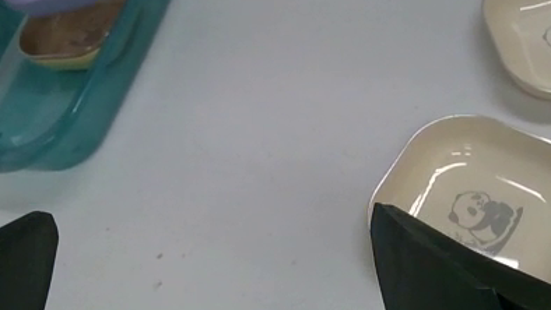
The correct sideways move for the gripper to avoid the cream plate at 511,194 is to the left.
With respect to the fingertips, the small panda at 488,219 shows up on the right side of the frame.
